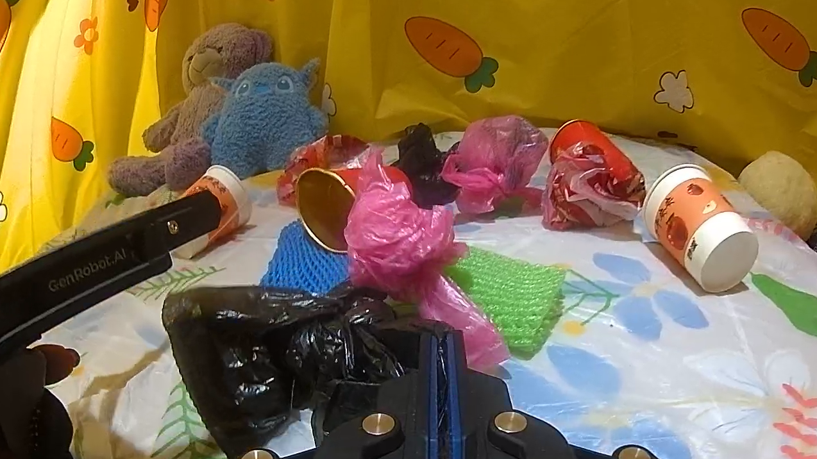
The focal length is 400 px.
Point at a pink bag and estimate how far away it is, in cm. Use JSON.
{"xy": [497, 156], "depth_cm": 34.5}
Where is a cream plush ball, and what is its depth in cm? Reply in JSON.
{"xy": [775, 179], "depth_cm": 38.5}
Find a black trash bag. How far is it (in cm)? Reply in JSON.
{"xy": [255, 352], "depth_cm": 15.3}
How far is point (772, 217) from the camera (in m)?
0.318
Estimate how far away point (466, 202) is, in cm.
35.3
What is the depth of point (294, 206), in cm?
43.3
